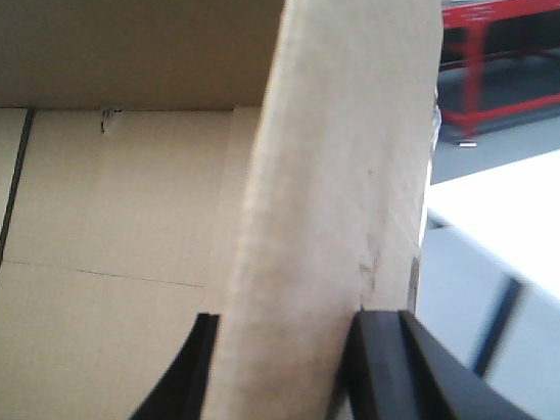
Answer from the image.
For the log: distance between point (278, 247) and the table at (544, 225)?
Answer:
83.5 cm
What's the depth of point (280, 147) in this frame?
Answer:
7.5 cm
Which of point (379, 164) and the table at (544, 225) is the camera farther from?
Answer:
the table at (544, 225)
